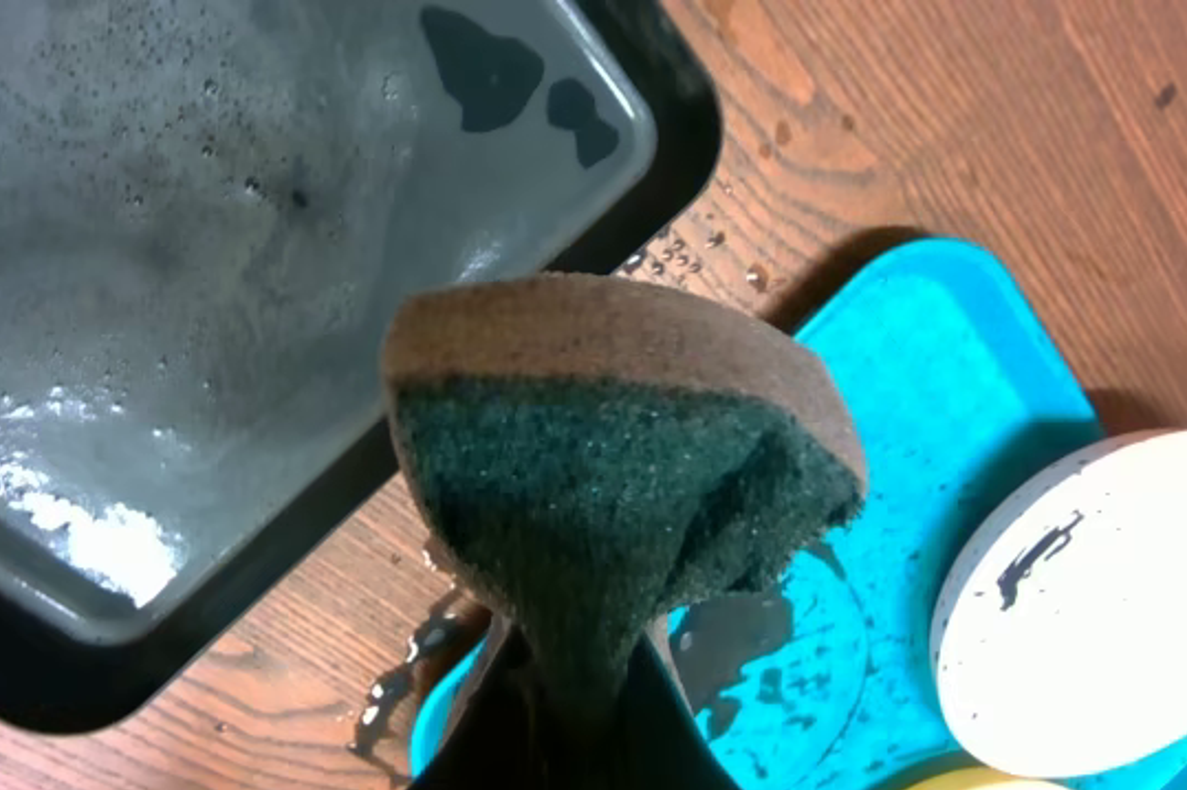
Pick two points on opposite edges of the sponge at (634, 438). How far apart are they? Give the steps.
Physical span ≈ 4.5 cm
Edge pixels: (447, 555), (791, 341)
Span in pixels = √((791 − 447)² + (555 − 341)²) = 405 px
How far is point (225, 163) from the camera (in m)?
0.207
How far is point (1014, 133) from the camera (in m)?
0.274
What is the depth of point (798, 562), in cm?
30.1
